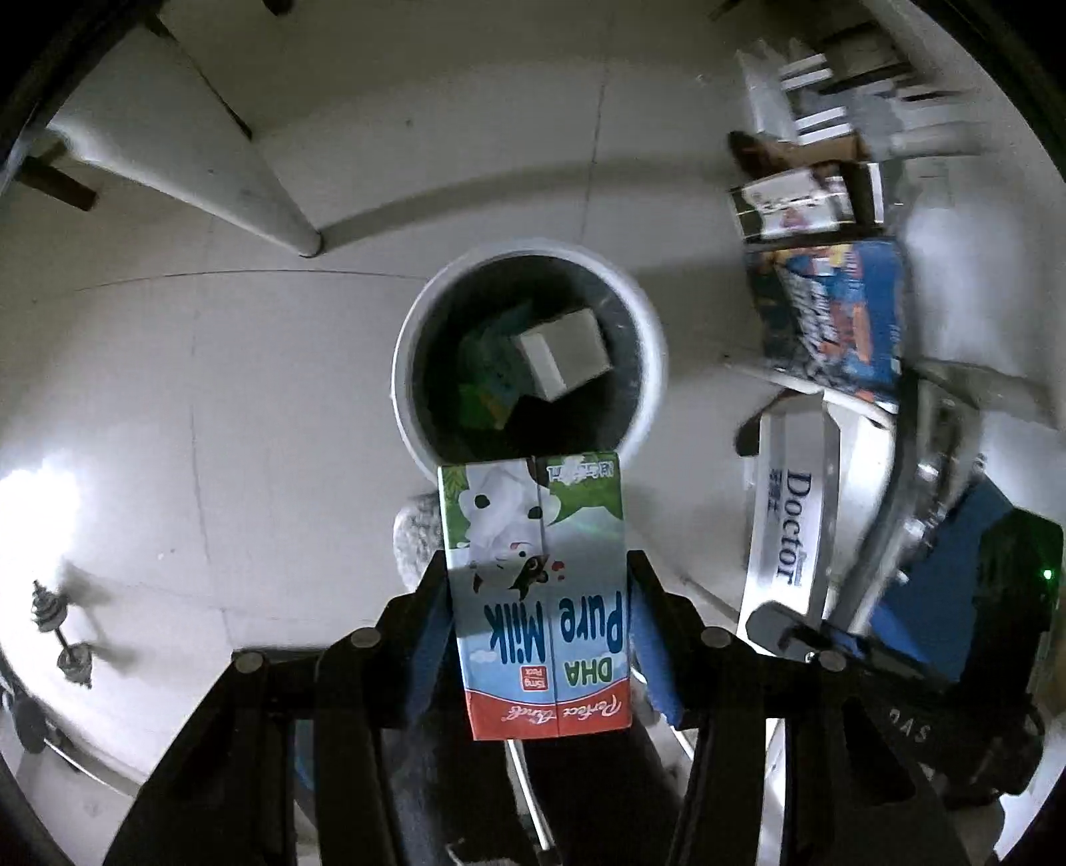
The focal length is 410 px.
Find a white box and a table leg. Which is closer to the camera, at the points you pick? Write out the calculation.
White box: pixel (567, 352), depth ~ 40.6 cm
Table leg: pixel (266, 194), depth ~ 24.2 cm
Comparison: 24.2 < 40.6
Closer: table leg
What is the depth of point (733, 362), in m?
0.68
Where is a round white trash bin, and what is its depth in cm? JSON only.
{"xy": [649, 332], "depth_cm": 36.2}
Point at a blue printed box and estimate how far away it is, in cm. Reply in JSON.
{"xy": [839, 312], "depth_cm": 50.2}
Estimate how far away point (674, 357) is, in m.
0.68
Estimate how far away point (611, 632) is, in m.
0.10
